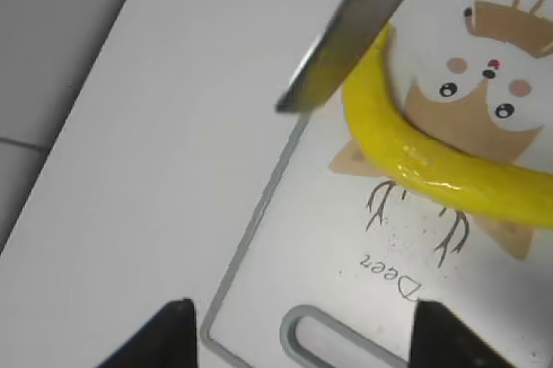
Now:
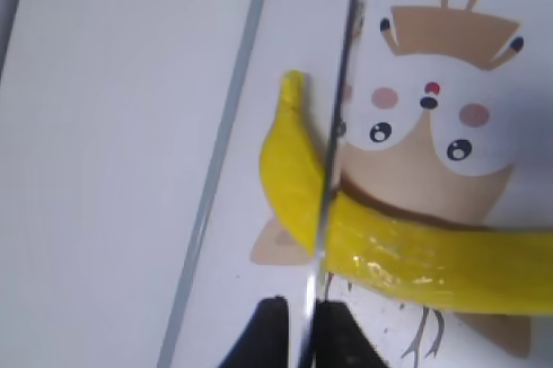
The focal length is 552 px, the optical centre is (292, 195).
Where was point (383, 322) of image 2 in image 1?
[423, 225]
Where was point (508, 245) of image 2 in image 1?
[527, 175]
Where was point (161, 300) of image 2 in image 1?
[255, 189]
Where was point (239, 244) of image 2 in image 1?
[325, 156]
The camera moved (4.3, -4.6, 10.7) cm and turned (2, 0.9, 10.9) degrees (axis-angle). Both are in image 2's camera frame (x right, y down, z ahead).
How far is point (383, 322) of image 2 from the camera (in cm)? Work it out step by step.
Same point in image 1: (423, 225)
Lens distortion: small
Corrected for the turn = (423, 225) rotated by (-2, -0.9, -10.9) degrees = (419, 220)
Disparity in y = 220 - 322 = -102 px
Pixels from centre = 220 - 195 = 25 px
Depth = (focal length * move down - pixels from centre * move ahead) / disparity = (552 * (-4.6) - 25 * 10.7) / (-102) = (-2539.2 - 267.5) / (-102) = -2806.7 / (-102) = 27.5 cm
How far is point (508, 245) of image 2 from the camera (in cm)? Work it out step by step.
Same point in image 1: (527, 175)
Lens distortion: small
Corrected for the turn = (527, 175) rotated by (-2, -0.9, -10.9) degrees = (510, 151)
Disparity in y = 151 - 245 = -94 px
Pixels from centre = 151 - 195 = -44 px
Depth = (focal length * move down - pixels from centre * move ahead) / disparity = (552 * (-4.6) - (-44) * 10.7) / (-94) = (-2539.2 - (-470.8)) / (-94) = -2068.4 / (-94) = 22.0 cm
